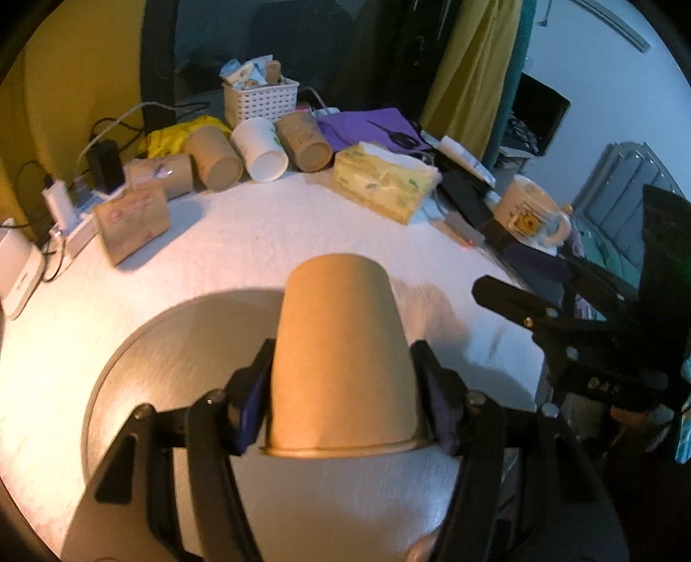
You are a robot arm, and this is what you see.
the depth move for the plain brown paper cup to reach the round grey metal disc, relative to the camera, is farther
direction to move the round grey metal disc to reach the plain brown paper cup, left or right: right
